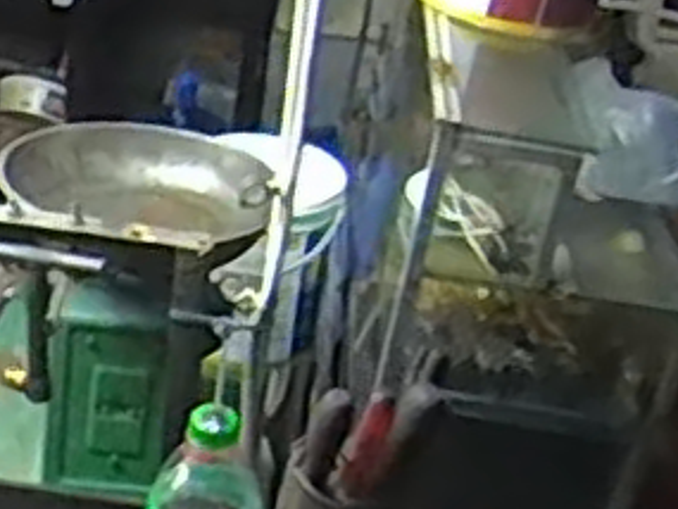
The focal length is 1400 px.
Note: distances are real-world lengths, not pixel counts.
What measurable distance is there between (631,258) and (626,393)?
12.6cm

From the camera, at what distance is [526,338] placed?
47.21 inches

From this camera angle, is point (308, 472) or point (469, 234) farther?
point (469, 234)

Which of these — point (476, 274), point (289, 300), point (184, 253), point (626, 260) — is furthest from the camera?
point (289, 300)

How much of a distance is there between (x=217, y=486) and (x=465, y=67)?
418 millimetres

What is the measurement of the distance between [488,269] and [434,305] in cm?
10.9

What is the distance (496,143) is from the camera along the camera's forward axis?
104.2 cm

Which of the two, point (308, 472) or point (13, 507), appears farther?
point (13, 507)

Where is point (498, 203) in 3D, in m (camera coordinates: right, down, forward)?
(0.127, -0.041, 1.139)

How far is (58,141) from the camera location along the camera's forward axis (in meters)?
1.280

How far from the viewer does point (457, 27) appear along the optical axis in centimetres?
120.7

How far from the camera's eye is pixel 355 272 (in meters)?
1.639

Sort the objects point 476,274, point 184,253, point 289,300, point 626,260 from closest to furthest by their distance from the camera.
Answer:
point 184,253
point 476,274
point 626,260
point 289,300

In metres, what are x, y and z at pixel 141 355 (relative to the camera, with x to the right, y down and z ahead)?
(-0.172, 0.088, 1.208)

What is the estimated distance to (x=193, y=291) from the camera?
1.007 meters

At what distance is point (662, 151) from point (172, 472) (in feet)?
1.698

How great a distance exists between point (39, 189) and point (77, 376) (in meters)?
0.178

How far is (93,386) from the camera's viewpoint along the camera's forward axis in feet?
4.026

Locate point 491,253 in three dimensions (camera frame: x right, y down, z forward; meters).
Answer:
(0.117, -0.001, 1.099)

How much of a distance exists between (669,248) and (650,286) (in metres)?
0.038

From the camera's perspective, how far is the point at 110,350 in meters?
1.204

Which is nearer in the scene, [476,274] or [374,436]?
[374,436]

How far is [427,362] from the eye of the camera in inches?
40.01
